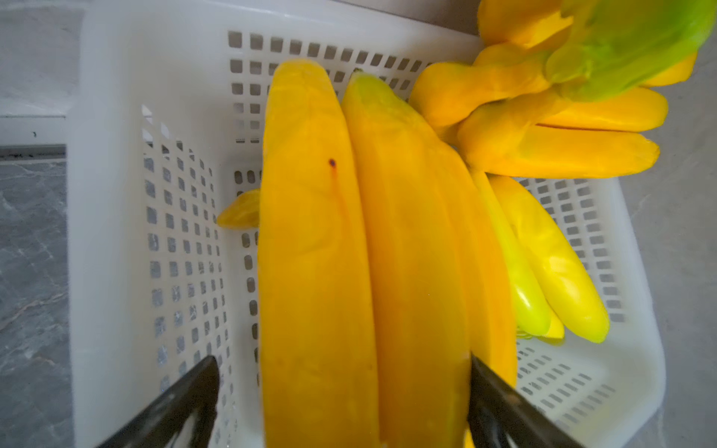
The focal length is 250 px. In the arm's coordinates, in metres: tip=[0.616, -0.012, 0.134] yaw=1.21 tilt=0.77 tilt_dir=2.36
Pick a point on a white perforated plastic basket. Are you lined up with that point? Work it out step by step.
White perforated plastic basket: at (112, 232)
Going straight down, the gripper lands at: (347, 367)
Gap right in the image ≈ -0.081 m
Gap up in the image ≈ 0.043 m
Image right, in the arm's axes = (cos(yaw), sin(yaw)) = (cos(1.21), sin(1.21)) = (0.353, 0.936)
Image up, in the arm's axes = (-sin(yaw), cos(yaw)) = (-0.936, 0.353)
Move = gap right × image right + gap up × image up = -0.081 × (0.353, 0.936) + 0.043 × (-0.936, 0.353) = (-0.069, -0.061) m
New position = tip + move = (0.616, -0.012) + (-0.069, -0.061) = (0.547, -0.073) m
Distance to move = √((-0.069)² + (-0.061)²) = 0.092 m
Lined up (within 0.02 m)? 0.092 ≥ 0.02, so no
